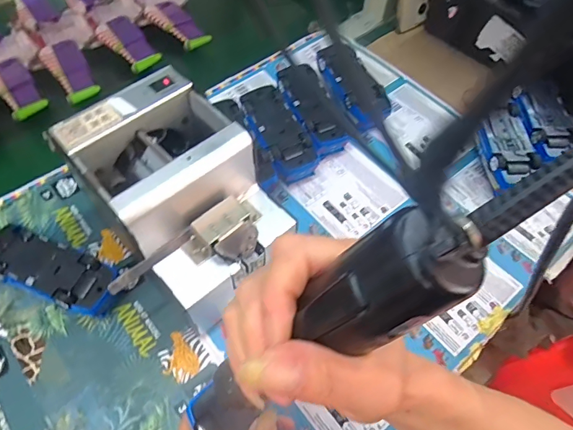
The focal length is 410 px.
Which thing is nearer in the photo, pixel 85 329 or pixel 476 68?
pixel 85 329

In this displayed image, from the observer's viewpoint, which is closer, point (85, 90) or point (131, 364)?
point (131, 364)

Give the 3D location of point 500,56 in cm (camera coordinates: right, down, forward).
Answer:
(30.3, -22.5, 59.4)

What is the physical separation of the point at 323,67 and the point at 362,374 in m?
0.459

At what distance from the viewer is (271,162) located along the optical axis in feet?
1.508

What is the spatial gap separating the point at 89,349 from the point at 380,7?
61.0cm

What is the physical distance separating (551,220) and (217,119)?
0.387 metres

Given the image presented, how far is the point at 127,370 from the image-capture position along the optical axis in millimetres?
374

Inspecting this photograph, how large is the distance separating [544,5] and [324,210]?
1.158 ft

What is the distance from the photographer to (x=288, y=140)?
47.3cm

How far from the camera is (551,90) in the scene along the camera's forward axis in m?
0.536

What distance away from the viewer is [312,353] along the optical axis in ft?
0.534

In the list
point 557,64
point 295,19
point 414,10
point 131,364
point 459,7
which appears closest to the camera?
point 131,364

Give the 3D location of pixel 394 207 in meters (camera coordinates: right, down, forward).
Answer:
(0.122, -0.008, 0.472)

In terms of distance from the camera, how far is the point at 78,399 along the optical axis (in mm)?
358

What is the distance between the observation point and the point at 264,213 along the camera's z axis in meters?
0.369

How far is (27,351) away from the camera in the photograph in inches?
14.91

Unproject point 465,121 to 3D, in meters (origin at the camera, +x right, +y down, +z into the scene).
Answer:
(0.224, -0.117, 0.522)

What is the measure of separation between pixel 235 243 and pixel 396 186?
0.772 feet

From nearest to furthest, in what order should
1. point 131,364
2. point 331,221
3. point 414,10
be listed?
point 131,364 → point 331,221 → point 414,10

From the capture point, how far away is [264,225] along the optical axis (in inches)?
14.29

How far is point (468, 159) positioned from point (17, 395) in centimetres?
53.4

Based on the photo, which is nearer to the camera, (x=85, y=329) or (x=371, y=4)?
(x=85, y=329)
